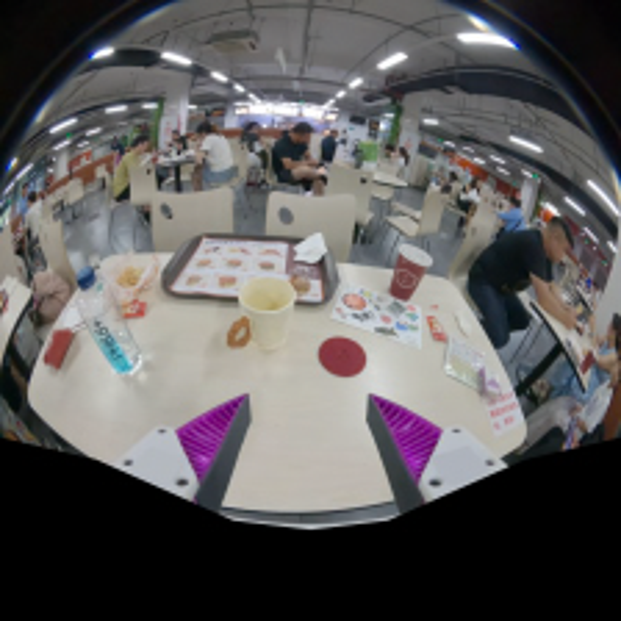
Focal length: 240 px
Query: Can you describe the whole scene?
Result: A two-jawed gripper reaches over a pale table in a busy fast-food style dining area. On the table are a tray with a printed liner, cups, a bottle, a dark red disc and scattered papers and wrappers. People sit at other tables in the background, and a man in a dark top leans over a table on the right.
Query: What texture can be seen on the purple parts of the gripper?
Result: The purple parts have a row of ridges or ribs.
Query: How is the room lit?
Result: By bright white ceiling lights.
Query: Work out whether the blue label at (106,334) or the tray at (245,267) is the more distant one.
Result: tray
